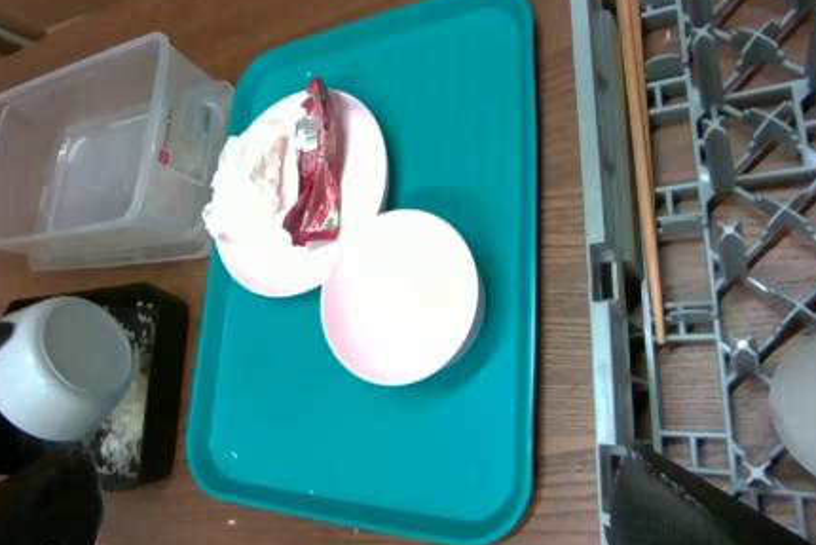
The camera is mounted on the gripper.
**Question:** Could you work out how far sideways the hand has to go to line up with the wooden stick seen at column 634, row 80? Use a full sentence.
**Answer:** Lining my fingers up with the wooden stick seen at column 634, row 80 takes a sideways move of 6.9 inches to the right.

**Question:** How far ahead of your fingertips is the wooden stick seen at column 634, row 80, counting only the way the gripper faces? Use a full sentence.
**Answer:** The axial distance from the jaws to the wooden stick seen at column 634, row 80 is 12.8 inches.

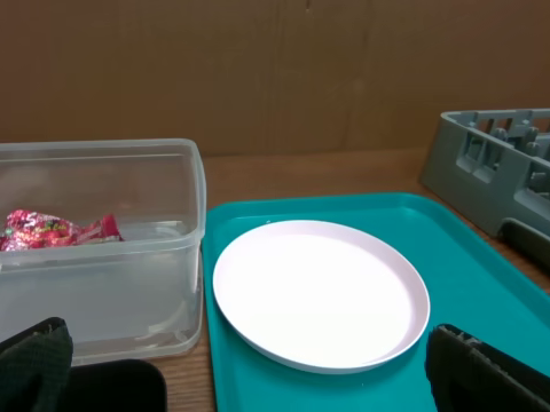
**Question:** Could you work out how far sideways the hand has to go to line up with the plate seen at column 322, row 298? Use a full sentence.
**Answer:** Lining my fingers up with the plate seen at column 322, row 298 takes a sideways move of 2.5 inches to the right.

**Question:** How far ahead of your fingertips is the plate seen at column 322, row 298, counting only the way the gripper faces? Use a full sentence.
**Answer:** The axial distance from the jaws to the plate seen at column 322, row 298 is 7.6 inches.

